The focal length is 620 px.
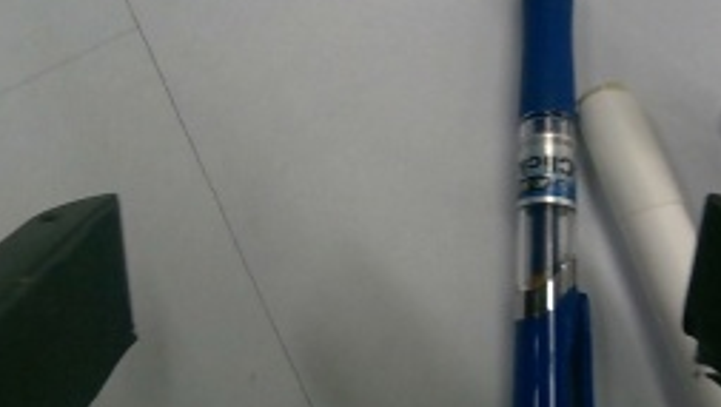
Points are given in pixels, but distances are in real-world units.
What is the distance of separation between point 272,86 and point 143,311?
0.059 m

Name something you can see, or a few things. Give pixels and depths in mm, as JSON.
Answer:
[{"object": "white stick", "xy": [662, 303], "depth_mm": 117}]

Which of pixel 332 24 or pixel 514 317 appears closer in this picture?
pixel 514 317

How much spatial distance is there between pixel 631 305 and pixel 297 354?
0.221 feet

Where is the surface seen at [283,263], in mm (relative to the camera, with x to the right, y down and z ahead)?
(-17, 13, 134)

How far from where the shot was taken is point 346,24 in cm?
15.2

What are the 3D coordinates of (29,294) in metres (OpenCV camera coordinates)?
(-0.036, 0.010, 0.066)

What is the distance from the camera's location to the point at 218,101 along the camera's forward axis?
0.148 meters

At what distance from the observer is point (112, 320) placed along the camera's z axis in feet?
0.279

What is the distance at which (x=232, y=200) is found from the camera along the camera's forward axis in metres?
0.139

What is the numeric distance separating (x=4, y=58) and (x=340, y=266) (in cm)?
10.4

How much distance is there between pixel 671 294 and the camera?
0.116 meters

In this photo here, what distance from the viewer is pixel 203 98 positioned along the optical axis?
14.8 cm

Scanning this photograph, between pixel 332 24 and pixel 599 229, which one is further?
pixel 332 24

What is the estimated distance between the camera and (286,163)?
5.55 inches

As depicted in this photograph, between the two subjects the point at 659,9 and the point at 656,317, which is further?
the point at 659,9

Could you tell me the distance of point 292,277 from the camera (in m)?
0.132

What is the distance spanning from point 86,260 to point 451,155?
0.275 ft
